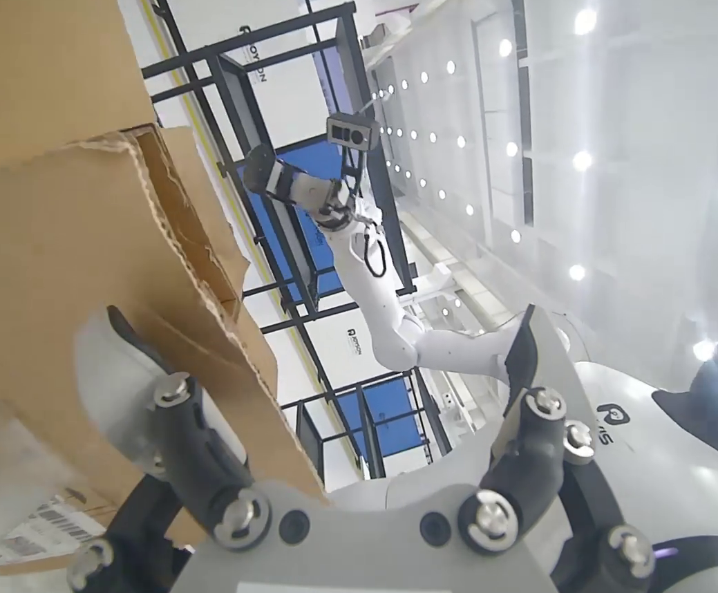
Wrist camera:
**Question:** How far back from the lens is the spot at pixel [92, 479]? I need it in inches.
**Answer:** 7.2

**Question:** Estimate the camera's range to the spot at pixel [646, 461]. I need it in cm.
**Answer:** 34.0

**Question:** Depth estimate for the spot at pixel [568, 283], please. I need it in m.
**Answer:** 4.865

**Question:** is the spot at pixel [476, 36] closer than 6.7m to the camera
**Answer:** Yes

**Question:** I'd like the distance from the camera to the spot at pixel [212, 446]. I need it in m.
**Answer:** 0.072

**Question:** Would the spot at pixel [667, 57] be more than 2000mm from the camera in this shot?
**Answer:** Yes

